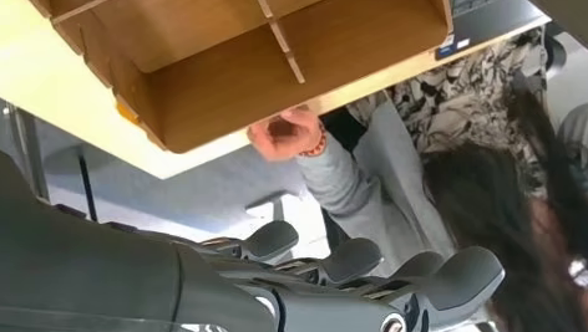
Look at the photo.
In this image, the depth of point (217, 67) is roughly 35 centimeters.
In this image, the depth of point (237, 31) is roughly 35 centimeters.
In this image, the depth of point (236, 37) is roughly 35 centimeters.
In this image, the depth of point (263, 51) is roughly 34 centimeters.
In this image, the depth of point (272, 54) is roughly 34 centimeters.
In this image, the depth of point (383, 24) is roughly 33 centimeters.
